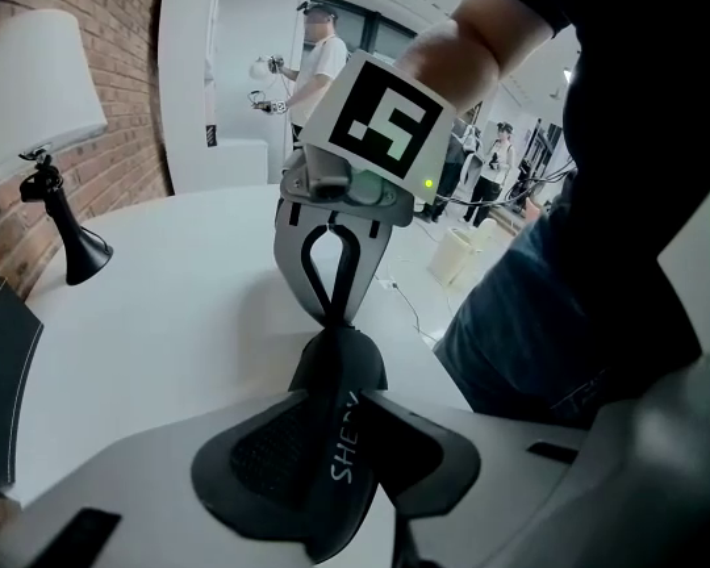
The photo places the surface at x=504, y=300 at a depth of 0.273 m.
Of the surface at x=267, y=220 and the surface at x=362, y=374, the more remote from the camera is the surface at x=267, y=220.
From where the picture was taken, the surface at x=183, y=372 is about 0.126 m away.
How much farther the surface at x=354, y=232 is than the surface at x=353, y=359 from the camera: 0.035 m.
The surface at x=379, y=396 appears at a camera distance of 0.094 m.
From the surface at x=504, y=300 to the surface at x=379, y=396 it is 0.283 m.
